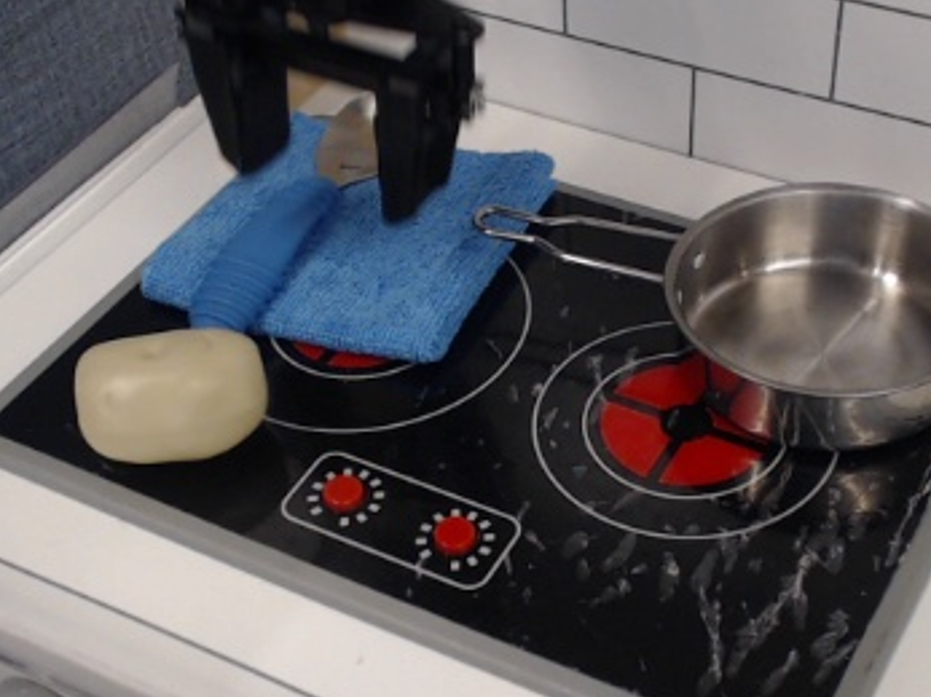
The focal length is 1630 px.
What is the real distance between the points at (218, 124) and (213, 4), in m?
0.037
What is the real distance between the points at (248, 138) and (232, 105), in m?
0.016
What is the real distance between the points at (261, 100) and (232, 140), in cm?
1.6
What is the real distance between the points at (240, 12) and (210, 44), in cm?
1.6
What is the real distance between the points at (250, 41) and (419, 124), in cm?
6.4
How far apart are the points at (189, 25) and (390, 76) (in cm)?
6.5
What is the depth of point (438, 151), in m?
0.496
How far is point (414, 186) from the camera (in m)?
0.480
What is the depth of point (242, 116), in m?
0.500
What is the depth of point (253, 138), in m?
0.510
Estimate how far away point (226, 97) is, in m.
0.491
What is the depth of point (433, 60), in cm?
46.0
